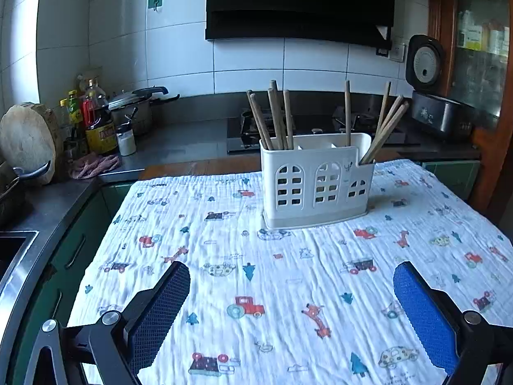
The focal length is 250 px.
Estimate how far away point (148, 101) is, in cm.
89.3
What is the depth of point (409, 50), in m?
1.009
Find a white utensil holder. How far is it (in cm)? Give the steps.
Position in the image: (315, 183)
Endpoints: (316, 134), (320, 224)
Apparent span = √((320 − 316)² + (224 − 134)²) = 90 px
Real span ≈ 15.5 cm
Distance from the camera = focal length × real span ÷ apparent span = 250 × 15.5 ÷ 90 = 43.1 cm
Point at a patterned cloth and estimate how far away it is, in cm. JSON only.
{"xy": [292, 351], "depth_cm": 23.9}
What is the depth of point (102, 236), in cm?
63.5
